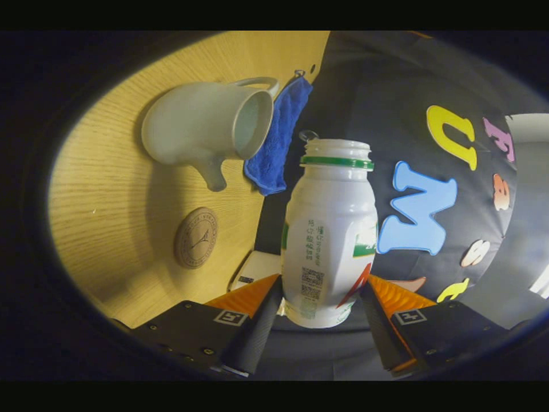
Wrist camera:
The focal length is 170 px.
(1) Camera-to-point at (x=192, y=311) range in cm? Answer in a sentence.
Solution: From the viewpoint of this photo, the point at (x=192, y=311) is 6.7 cm away.
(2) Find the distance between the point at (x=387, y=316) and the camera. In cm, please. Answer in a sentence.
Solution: The camera sees the point at (x=387, y=316) at a depth of 5.8 cm.
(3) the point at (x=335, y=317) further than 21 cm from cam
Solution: no
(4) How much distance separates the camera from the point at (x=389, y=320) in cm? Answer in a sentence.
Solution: Looking through the camera, the point at (x=389, y=320) is about 5.3 cm away.
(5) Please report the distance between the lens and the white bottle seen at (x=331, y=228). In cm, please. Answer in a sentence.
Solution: The range from the camera to the white bottle seen at (x=331, y=228) is 8.2 cm.
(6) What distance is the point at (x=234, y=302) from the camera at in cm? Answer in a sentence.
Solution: The point at (x=234, y=302) sits 9.3 cm from the camera.
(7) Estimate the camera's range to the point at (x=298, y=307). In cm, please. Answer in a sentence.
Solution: The point at (x=298, y=307) appears at a camera distance of 11.0 cm.
